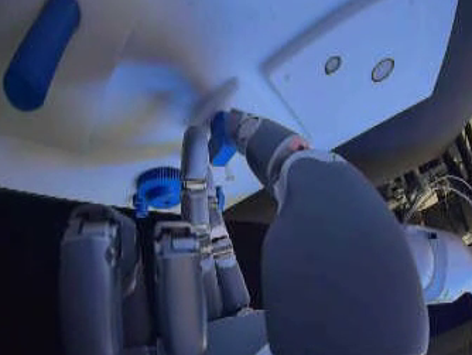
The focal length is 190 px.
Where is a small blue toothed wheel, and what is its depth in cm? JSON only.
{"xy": [156, 188], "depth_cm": 18.4}
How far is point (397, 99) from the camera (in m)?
0.159
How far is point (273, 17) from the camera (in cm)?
8.5
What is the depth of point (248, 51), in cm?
10.0
